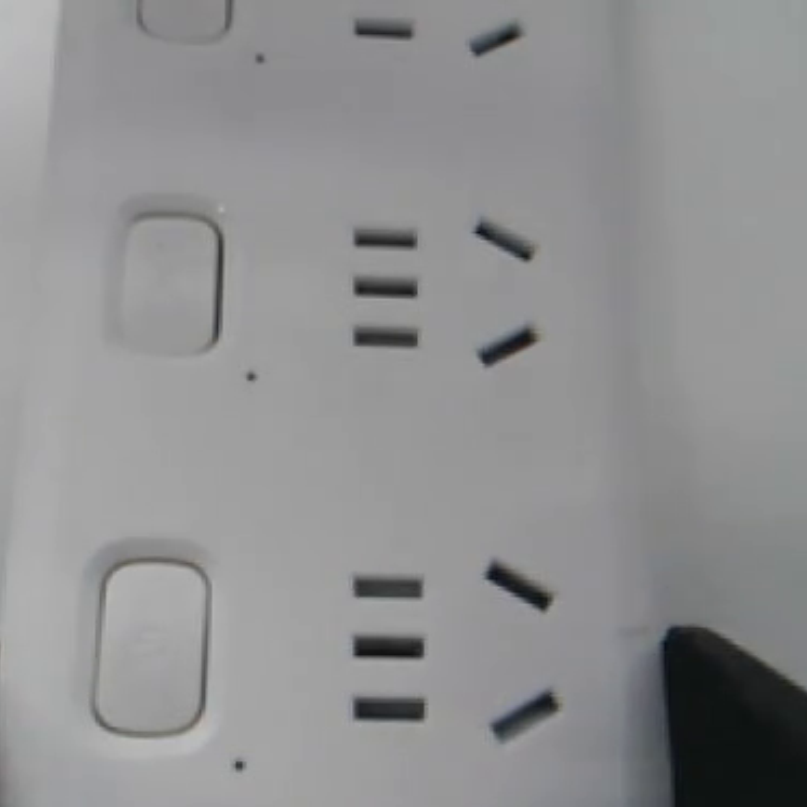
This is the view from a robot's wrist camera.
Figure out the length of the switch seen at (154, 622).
Roughly 1.6 centimeters at its longest.

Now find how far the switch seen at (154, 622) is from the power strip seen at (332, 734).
Just about 2.0 centimeters.

